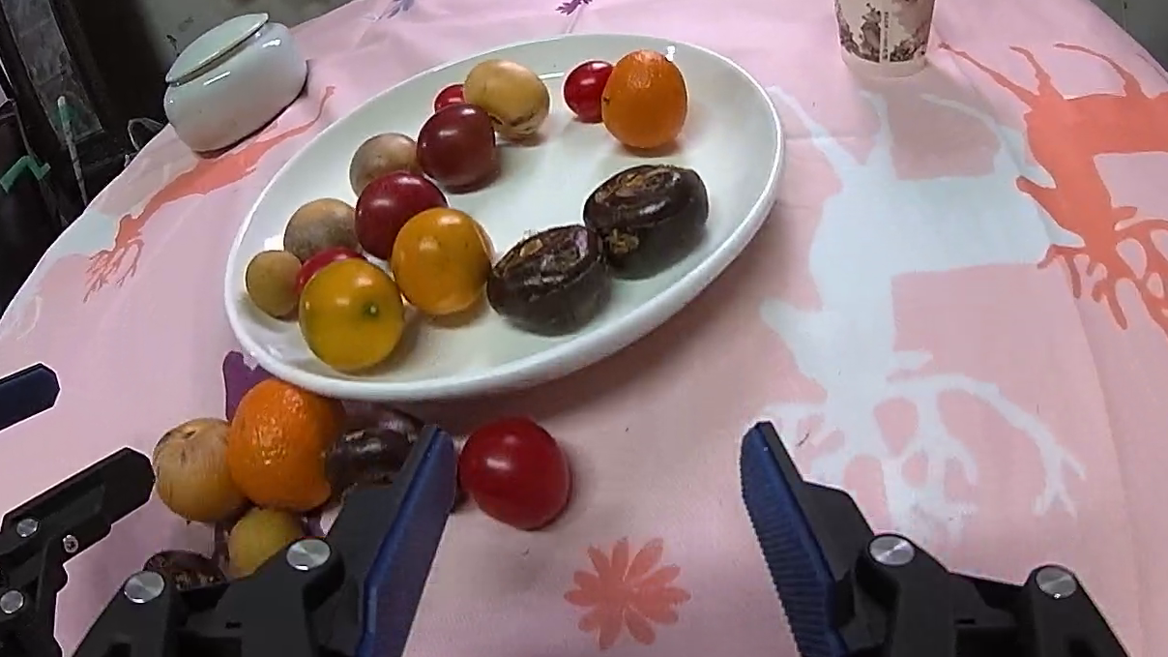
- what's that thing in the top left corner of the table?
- it's a small white jar with a lid.
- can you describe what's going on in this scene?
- a dark gripper is reaching over a table covered with a pink patterned cloth. there's a big white plate holding red, orange, tan and dark brown fruits or vegetables, with more of them piled on the cloth in front of it. a lidded jar and a patterned cup sit further back.
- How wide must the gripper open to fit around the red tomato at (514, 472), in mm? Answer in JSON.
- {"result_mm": 34}
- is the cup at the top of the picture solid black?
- no, it's a pale cup with a darker printed pattern on it.
